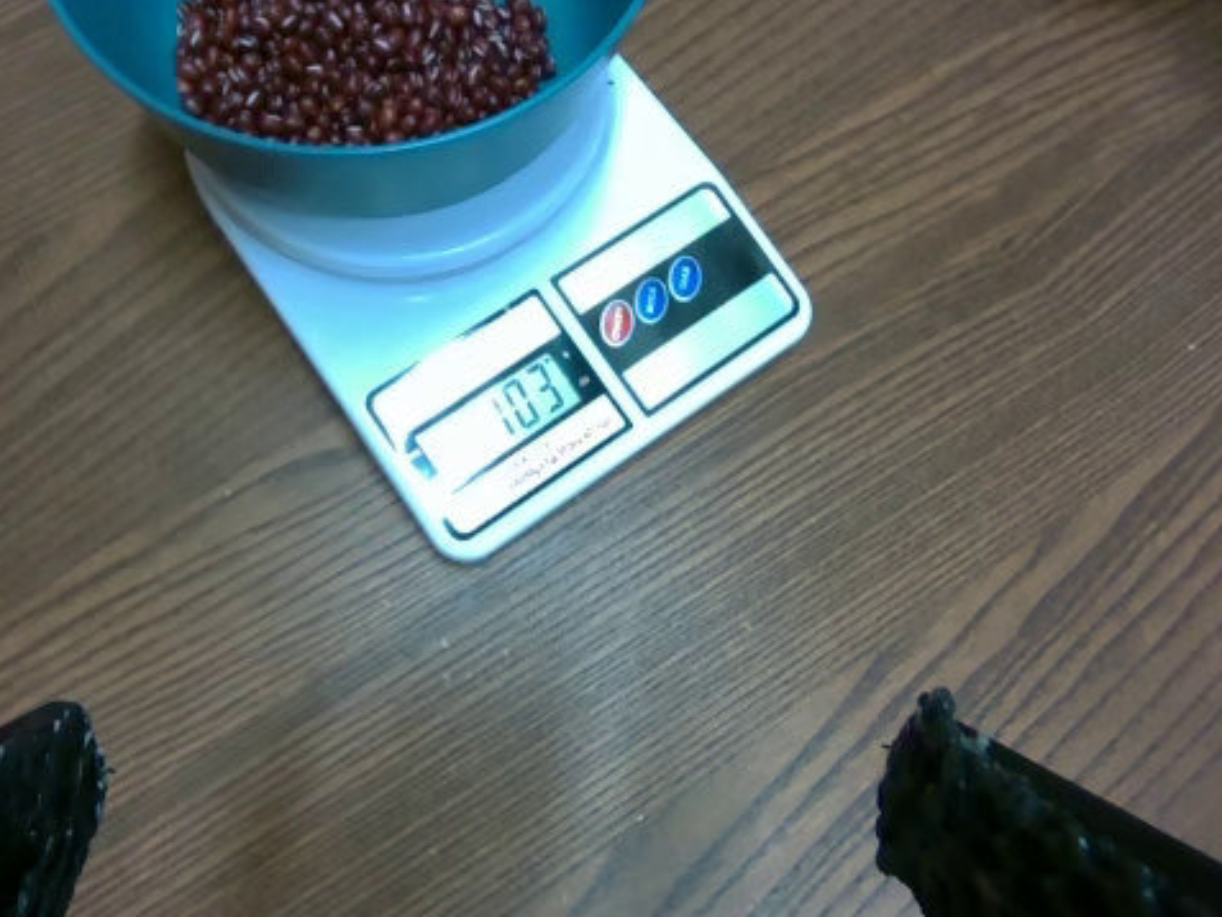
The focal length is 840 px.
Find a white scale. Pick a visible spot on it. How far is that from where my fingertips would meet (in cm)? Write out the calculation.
Where the fingertips would meet: pixel (499, 752), depth ≈ 9.5 cm
White scale: pixel (523, 324), depth ≈ 27.1 cm
Forward = object depth - fingertip depth = 27.1 - 9.5 = 17.6 cm
Right of the fingertips ≈ 0.6 cm
Down from the fingertips ≈ -7.7 cm
Distance = sqrt(forward^2 + right^2 + down^2) = sqrt(17.6^2 + 0.6^2 + (-7.7)^2) = 19.2 cm
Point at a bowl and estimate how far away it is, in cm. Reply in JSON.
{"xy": [406, 178], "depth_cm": 21.5}
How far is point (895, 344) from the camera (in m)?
0.295
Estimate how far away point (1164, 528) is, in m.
0.280
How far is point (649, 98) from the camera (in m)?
0.292
